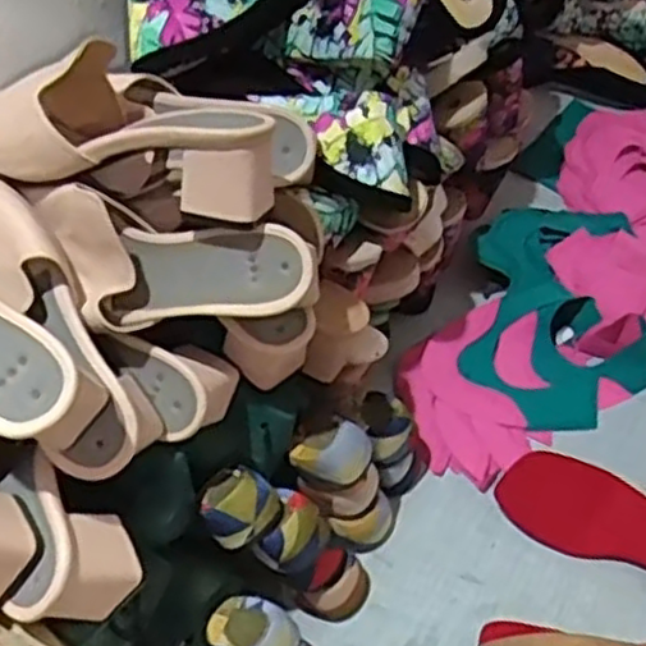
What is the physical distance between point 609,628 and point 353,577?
197mm

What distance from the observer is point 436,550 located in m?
0.701

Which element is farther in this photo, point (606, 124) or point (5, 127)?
point (606, 124)

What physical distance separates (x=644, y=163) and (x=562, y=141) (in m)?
0.126

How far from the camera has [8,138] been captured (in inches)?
21.49

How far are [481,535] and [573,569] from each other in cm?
7.7

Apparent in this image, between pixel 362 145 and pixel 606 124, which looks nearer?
pixel 362 145

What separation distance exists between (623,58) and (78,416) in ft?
2.518

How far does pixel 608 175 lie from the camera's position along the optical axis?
0.907m

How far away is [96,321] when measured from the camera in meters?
0.568

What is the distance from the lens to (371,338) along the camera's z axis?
72.7 cm

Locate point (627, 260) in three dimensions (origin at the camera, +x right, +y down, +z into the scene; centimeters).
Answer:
(30.0, -6.2, 82.5)

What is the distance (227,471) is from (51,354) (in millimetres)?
192

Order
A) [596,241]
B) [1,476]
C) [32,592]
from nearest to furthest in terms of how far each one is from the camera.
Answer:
1. [32,592]
2. [1,476]
3. [596,241]

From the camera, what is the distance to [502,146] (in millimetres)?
843

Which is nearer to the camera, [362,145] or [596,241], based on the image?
[362,145]

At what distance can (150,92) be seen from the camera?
64.1 cm

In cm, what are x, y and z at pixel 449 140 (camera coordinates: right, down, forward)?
(11.4, -16.4, 76.5)

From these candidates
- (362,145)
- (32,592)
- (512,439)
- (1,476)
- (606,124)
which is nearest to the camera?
(32,592)

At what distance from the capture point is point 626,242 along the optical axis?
83.6 cm

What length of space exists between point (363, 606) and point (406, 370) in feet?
0.735

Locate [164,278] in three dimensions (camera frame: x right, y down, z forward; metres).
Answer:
(-0.102, -0.030, 0.578)

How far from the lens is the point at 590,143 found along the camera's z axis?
3.047ft
